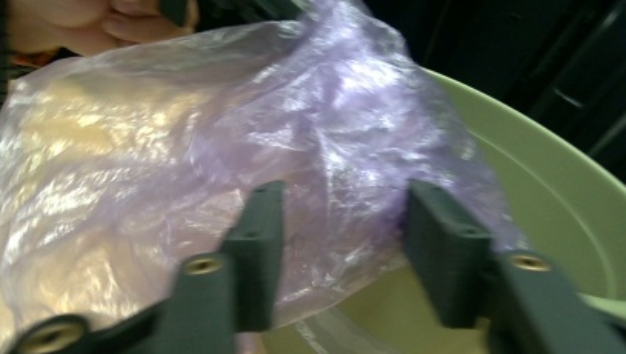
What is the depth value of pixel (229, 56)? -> 5.6 in
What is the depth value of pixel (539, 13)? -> 48.4 in
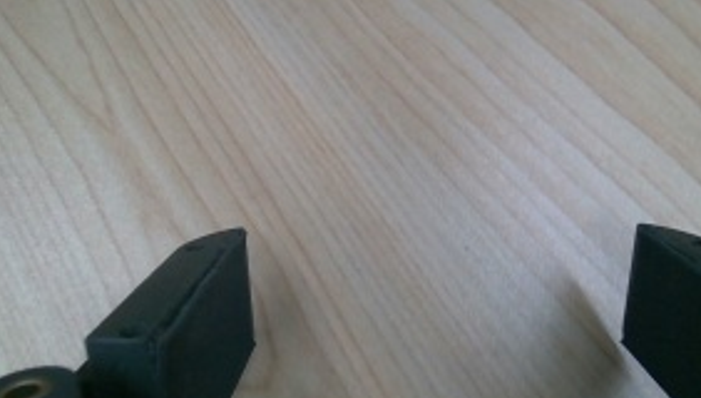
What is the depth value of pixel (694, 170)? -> 4.7 in
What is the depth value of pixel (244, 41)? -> 5.3 in
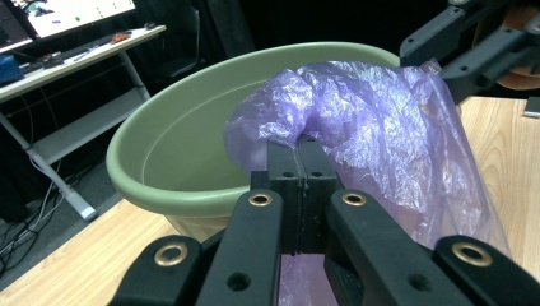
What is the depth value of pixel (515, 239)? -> 10.8 in
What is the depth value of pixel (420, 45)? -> 6.1 in
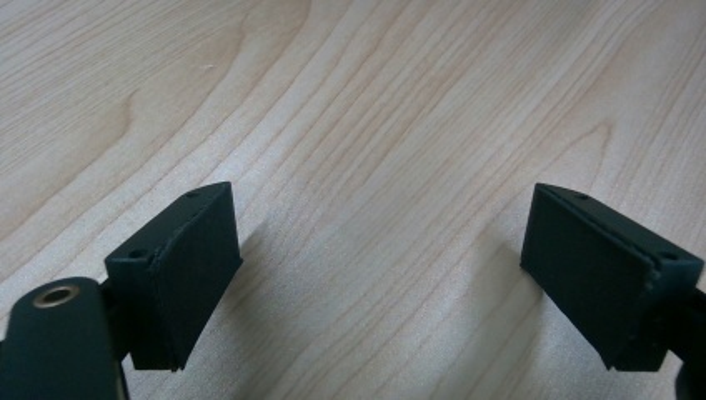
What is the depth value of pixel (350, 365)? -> 3.6 in
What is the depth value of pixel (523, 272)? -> 4.0 in
